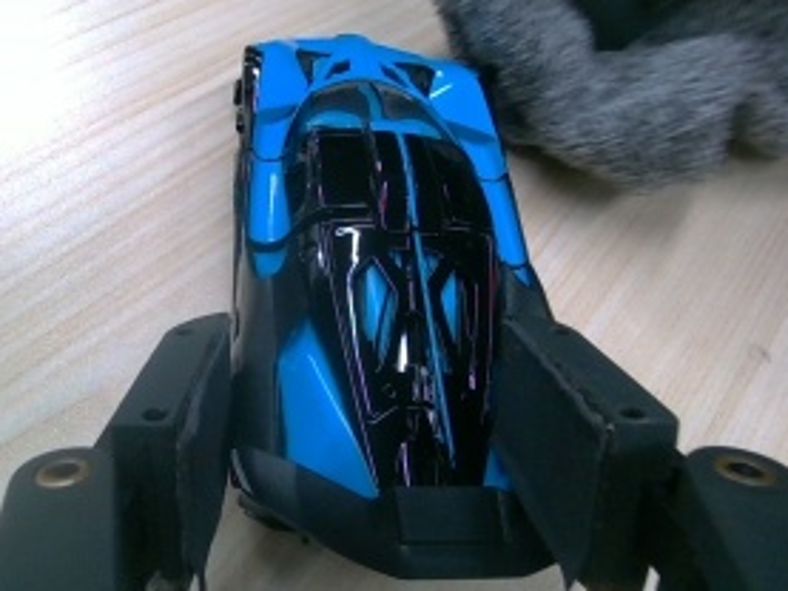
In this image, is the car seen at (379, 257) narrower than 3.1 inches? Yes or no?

Yes

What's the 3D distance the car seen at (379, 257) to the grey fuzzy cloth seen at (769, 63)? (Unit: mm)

142 millimeters

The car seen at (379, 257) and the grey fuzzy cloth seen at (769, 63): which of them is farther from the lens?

The grey fuzzy cloth

